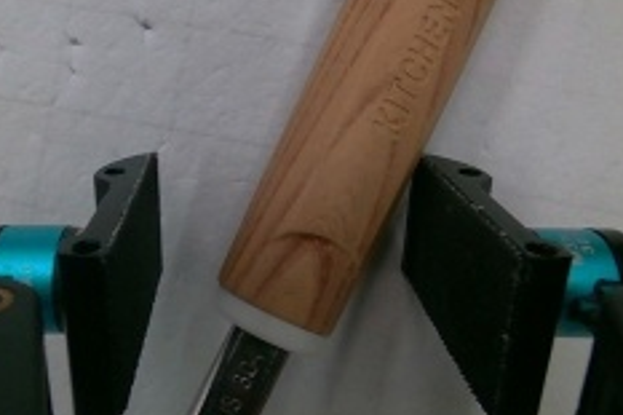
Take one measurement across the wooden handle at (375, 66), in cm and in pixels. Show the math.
Actual span ≈ 2.0 cm
Edge pixels: (328, 44), (444, 99)
Span in the image = √((444 − 328)² + (99 − 44)²) = 128 px
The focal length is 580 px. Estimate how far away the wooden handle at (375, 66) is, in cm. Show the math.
Distance from the camera = focal length × actual span / span in the image = 580 × 2.0 / 128 = 9.1 cm
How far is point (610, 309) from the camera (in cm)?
6.4
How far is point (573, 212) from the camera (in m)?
0.11
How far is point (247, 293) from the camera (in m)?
0.09
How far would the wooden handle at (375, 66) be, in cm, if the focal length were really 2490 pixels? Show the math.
Distance from the camera = focal length × actual span / span in the image = 2490 × 2.0 / 128 = 38.9 cm
